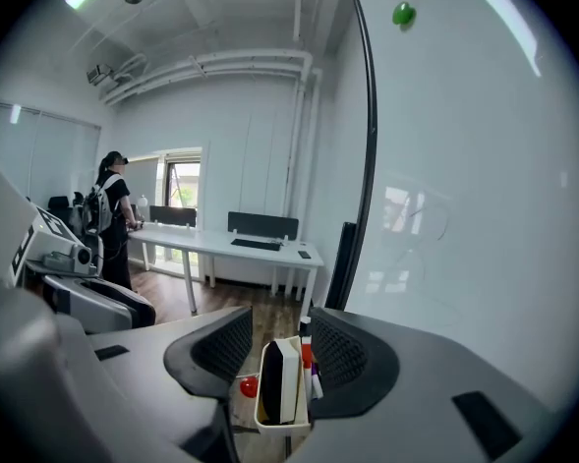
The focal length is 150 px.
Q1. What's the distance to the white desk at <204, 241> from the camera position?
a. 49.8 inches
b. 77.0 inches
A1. a.

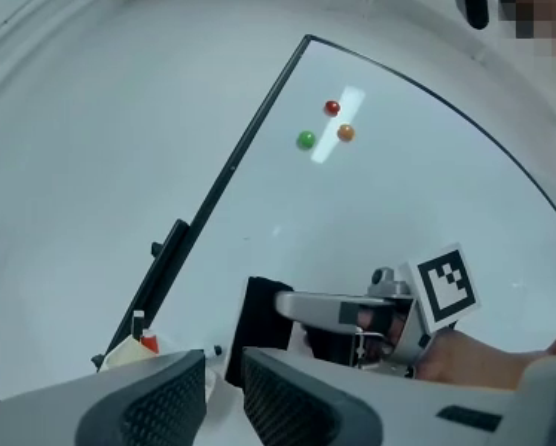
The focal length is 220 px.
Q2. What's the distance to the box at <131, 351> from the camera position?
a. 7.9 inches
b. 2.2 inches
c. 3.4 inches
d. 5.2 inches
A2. a.

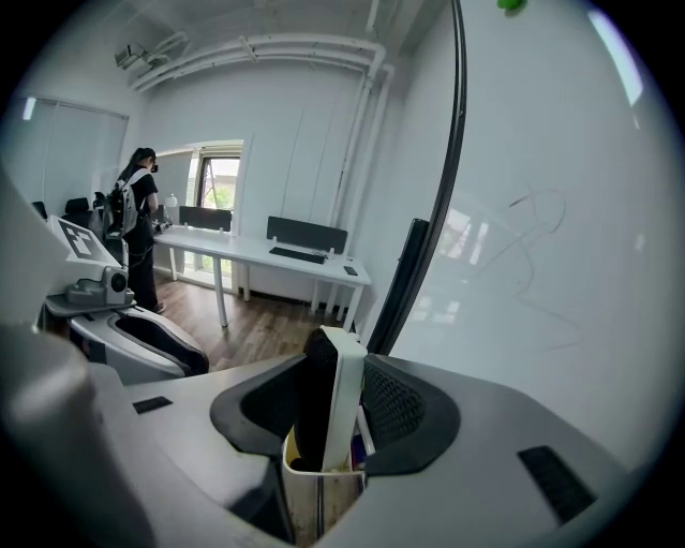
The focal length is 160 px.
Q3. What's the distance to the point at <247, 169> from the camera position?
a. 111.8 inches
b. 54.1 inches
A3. b.

